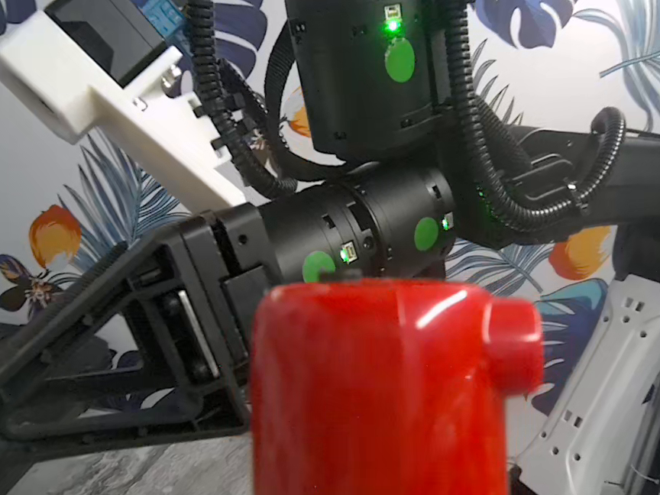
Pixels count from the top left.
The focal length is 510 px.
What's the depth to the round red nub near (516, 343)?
approximately 3 inches
